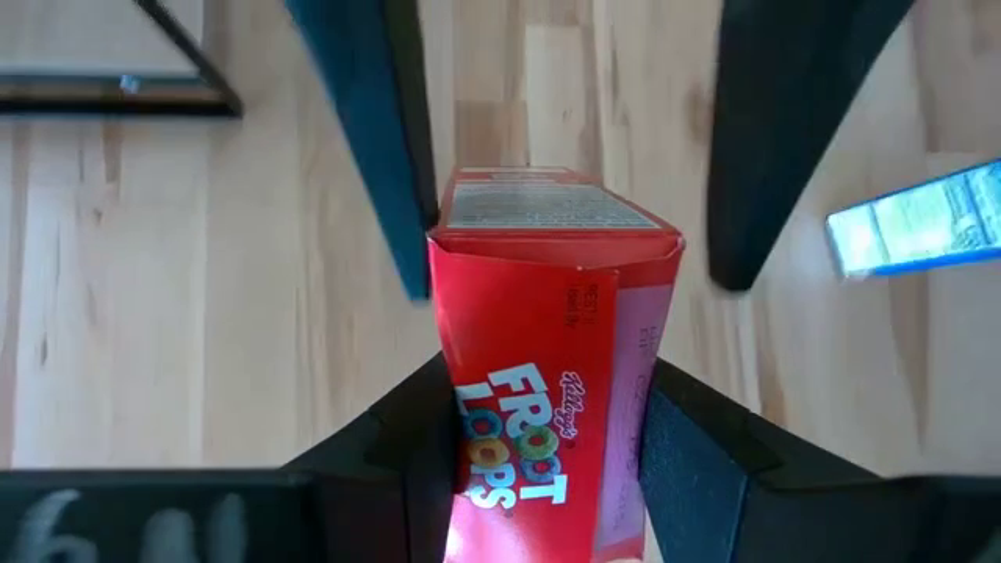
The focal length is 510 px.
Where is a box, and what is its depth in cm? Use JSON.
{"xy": [554, 258], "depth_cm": 7.6}
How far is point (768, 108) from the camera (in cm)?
7.4
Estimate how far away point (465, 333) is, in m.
0.080
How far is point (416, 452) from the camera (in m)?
0.062
